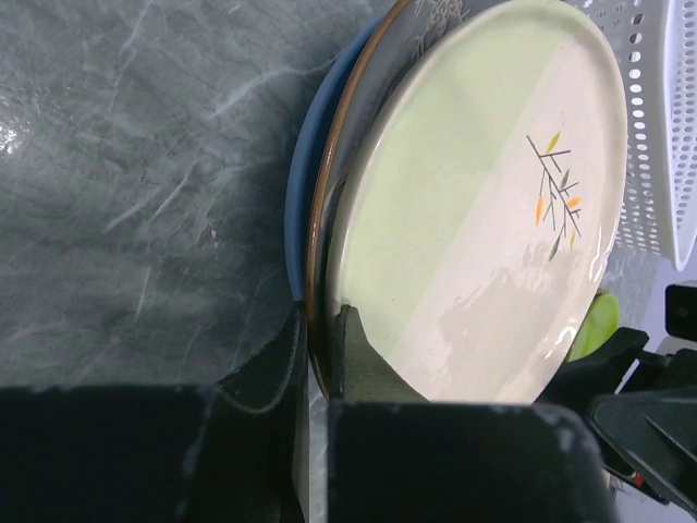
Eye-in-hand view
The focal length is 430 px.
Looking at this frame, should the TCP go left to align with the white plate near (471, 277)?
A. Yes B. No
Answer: B.
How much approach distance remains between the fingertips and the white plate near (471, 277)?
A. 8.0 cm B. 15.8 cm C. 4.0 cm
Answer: C.
